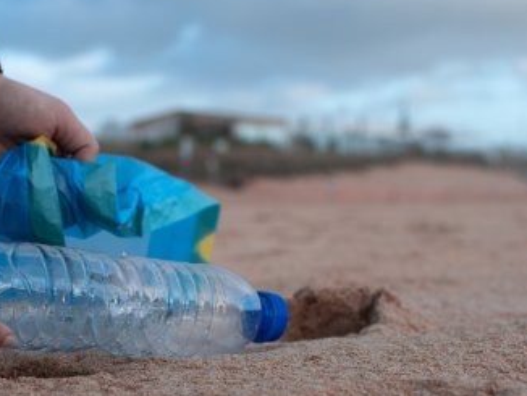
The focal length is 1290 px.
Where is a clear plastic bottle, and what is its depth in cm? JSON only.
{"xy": [115, 303], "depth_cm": 77.2}
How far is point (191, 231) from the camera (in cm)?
85.3
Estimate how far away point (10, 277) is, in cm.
73.7
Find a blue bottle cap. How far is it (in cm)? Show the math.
Location: (272, 317)
Endpoints: (269, 341), (275, 293)
Size in the image = √((275 - 269)² + (341 - 293)²) = 48 px
Physical size ≈ 2.9 cm
Depth = focal length × physical size / size in the image = 1290 × 2.9 / 48 = 77.9 cm
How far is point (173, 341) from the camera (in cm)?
80.2
